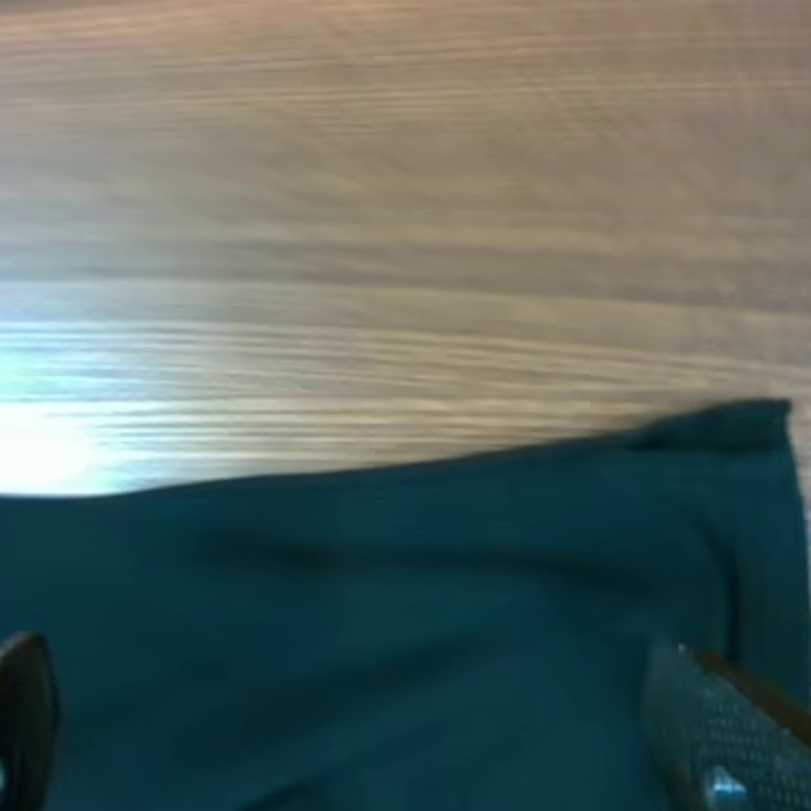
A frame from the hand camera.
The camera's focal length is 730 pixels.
[request] In which direction and by how much should the end effector translate sideways to align with the fabric seen at (352, 640)? Measure in centimeters.
[reply] 0.5 cm left
[request] How far must the jaws travel forward to reach the level of the fabric seen at (352, 640)? Measure in centimeters.
[reply] about 8.6 cm
